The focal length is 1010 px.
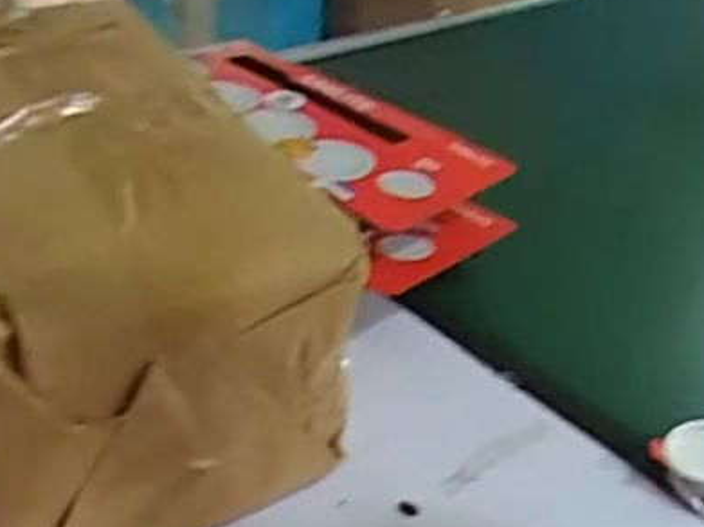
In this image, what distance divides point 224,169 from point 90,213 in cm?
10.3

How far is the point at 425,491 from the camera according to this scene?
2.488 ft

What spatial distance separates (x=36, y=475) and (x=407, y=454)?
0.285 metres

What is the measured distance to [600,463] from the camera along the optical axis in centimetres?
78.2

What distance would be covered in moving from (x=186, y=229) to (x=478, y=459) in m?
0.299

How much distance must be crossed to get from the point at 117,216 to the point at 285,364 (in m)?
0.142

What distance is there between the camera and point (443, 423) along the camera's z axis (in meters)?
0.821

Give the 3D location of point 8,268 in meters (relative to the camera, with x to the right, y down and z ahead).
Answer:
(-0.193, 0.004, 0.607)

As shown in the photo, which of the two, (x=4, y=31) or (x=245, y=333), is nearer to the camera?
(x=245, y=333)

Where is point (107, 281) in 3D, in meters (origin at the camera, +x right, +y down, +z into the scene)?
(-0.140, 0.011, 0.612)

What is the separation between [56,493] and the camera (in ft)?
2.044

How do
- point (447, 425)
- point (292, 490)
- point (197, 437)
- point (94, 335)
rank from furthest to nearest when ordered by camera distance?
point (447, 425)
point (292, 490)
point (197, 437)
point (94, 335)

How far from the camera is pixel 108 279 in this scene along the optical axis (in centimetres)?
61.3

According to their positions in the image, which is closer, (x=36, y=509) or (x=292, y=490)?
(x=36, y=509)

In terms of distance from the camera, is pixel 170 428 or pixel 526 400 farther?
pixel 526 400

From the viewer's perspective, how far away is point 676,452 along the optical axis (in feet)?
2.494

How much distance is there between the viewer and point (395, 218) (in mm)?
914

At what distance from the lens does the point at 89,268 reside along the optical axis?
0.611 meters

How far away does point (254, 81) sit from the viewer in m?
1.090

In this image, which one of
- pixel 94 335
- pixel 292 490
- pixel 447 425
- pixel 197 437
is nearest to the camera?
pixel 94 335

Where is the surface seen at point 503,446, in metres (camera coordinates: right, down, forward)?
(0.123, 0.150, 0.810)

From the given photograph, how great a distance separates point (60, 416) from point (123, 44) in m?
0.395

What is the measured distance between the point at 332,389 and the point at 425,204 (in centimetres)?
27.3
